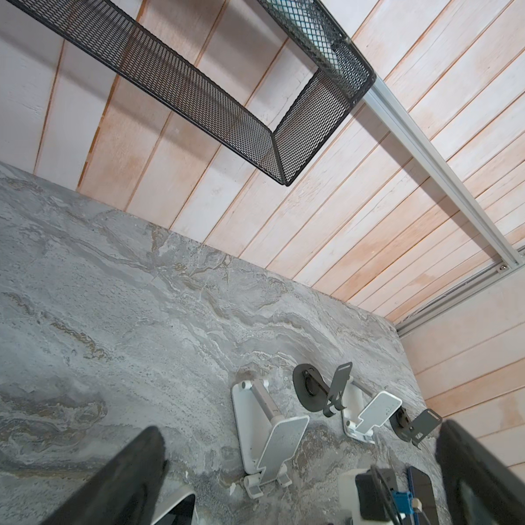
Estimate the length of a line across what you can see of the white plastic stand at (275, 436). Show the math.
True size ≈ 8.7 cm
Edges: (239, 441), (303, 433)
Apparent size = sqrt((303 - 239)^2 + (441 - 433)^2) = 64 px
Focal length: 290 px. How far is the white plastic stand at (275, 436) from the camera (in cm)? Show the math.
Distance = focal length * true size / apparent size = 290 * 8.7 / 64 = 39.4 cm
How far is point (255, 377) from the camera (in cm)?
47.8
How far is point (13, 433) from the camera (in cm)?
26.6
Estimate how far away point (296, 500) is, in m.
0.412
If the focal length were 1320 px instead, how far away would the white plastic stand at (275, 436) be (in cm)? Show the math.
Distance = focal length * true size / apparent size = 1320 * 8.7 / 64 = 179.4 cm
